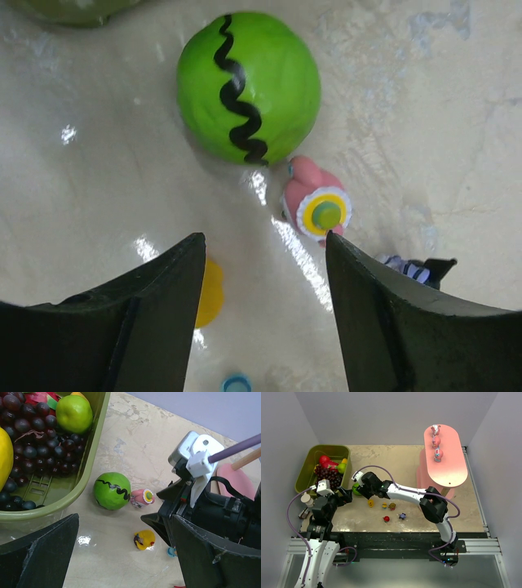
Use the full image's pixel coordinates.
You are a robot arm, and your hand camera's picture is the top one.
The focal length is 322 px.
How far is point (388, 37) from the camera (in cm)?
24.1
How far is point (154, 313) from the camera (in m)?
0.084
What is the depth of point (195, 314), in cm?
13.0
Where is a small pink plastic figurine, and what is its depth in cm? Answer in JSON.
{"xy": [318, 208], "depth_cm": 17.8}
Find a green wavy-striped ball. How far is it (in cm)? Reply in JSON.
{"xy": [249, 86], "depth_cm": 14.6}
